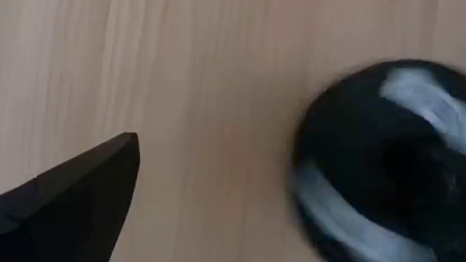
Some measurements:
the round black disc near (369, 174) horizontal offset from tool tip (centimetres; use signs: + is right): 3.0
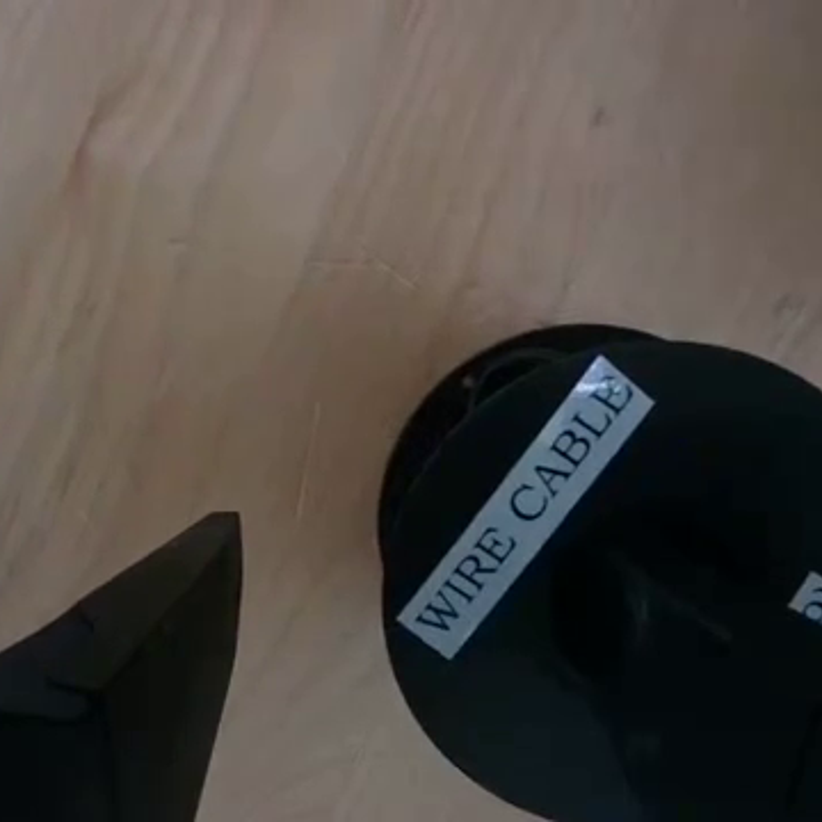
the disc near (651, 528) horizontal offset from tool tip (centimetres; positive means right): 3.0
